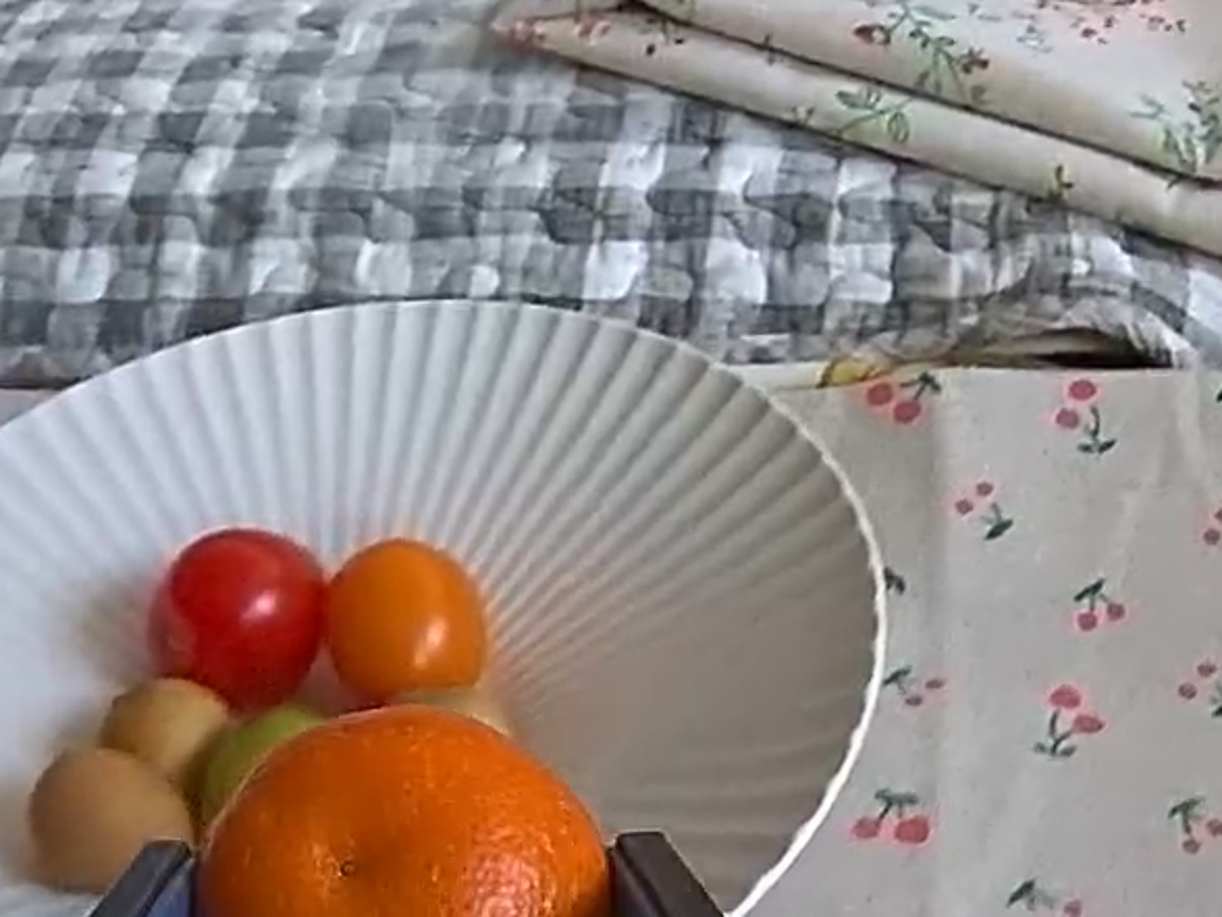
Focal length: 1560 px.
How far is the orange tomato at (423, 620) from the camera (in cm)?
29.5
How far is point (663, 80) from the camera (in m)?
0.406
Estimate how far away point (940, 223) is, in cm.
36.2
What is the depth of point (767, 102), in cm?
39.0
